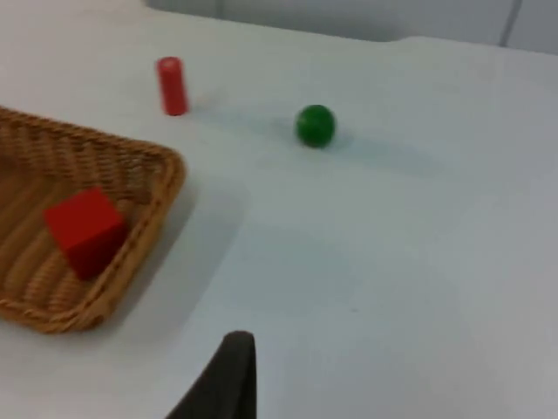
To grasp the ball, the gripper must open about 4.2 centimeters.
